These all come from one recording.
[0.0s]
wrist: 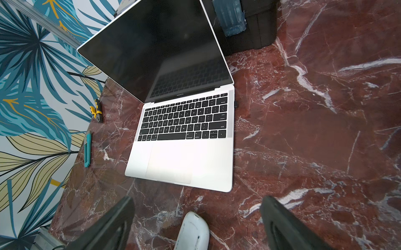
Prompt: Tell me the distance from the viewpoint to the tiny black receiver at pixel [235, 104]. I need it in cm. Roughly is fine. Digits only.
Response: 30

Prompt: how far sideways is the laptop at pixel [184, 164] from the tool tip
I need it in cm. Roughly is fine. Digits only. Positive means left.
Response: +3

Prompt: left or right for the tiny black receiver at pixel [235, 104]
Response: right

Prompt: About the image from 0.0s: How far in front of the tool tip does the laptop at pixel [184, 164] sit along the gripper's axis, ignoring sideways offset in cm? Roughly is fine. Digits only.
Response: 18

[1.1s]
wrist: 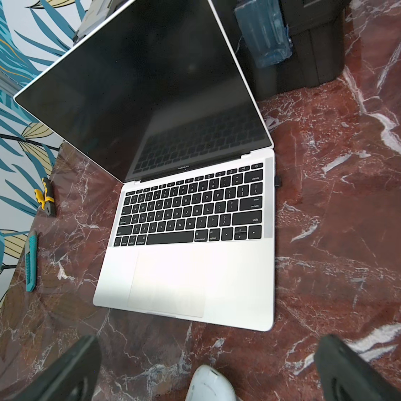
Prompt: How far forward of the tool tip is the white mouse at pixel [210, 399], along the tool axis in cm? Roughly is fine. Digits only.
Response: 7

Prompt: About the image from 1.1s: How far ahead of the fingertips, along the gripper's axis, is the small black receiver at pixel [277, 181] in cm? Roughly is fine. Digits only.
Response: 23

